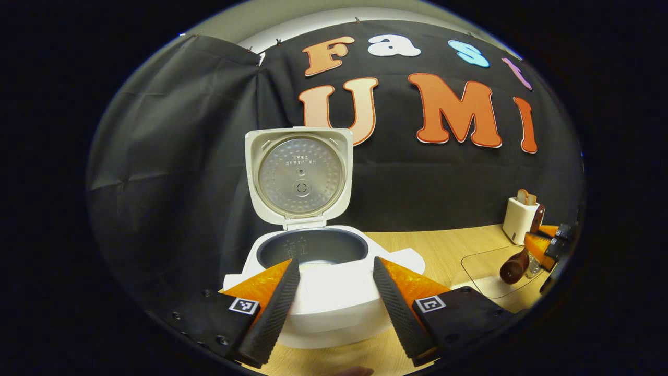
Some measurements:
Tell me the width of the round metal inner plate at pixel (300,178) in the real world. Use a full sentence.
The round metal inner plate at pixel (300,178) is approximately 191 mm in width.
